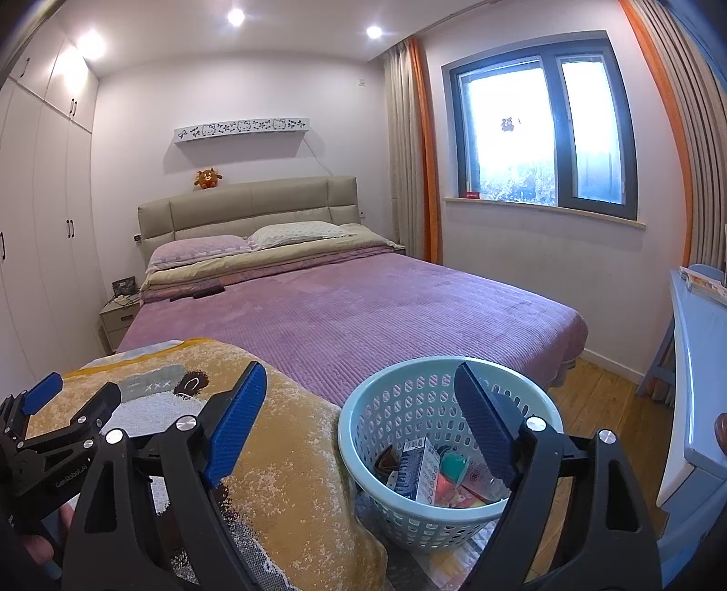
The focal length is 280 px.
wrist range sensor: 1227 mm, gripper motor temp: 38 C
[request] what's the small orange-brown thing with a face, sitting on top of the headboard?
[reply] a small toy animal
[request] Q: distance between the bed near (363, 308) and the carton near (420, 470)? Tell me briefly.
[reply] The distance is about 79 cm.
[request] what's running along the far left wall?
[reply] Tall white wardrobe cabinets with dark handles.
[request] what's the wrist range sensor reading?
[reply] 1227 mm
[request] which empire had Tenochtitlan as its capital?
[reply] Tenochtitlan was the capital of the Aztec Empire.
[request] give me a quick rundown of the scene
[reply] It's a bedroom with a large made-up bed, white wardrobes along the left and a window on the right wall. Black gripper arms with blue pads reach in along the bottom edge. Near them are a patterned tan blanket or rug and a container with mixed items in it.
